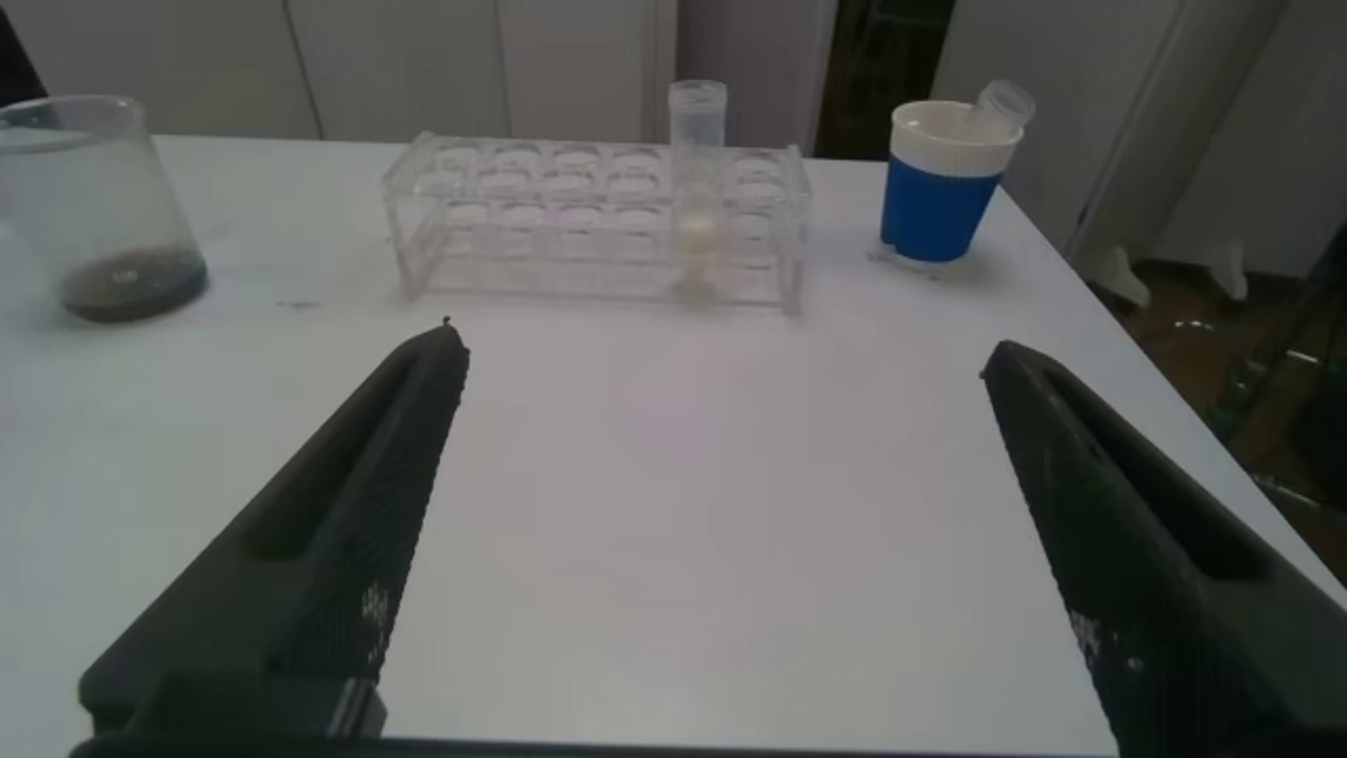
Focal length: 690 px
Give the depth of the blue-sleeved paper cup relative to the camera. (Unit: inches) Return JSON. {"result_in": 15.8}
Let me know the length of the blue-sleeved paper cup. (Unit: inches) Return JSON. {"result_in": 4.2}
will need to grip the blue-sleeved paper cup, how wide is it
(Unit: inches) Return JSON. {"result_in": 2.6}
